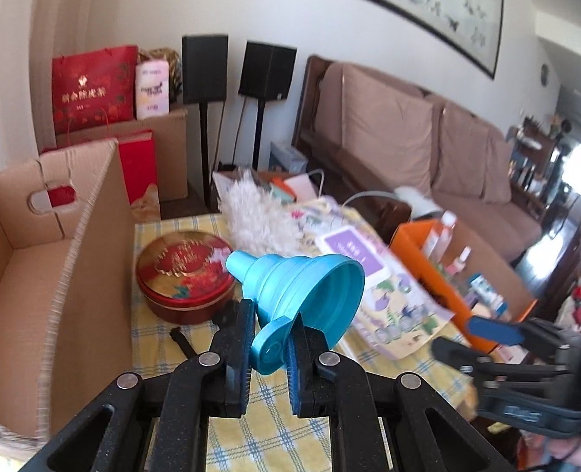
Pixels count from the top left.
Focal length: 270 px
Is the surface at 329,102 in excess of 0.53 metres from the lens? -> yes
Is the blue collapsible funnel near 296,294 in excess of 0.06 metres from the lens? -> yes
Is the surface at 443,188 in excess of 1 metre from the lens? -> yes
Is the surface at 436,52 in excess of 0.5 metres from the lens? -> yes
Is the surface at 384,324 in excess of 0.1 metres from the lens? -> yes
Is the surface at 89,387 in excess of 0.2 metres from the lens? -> no
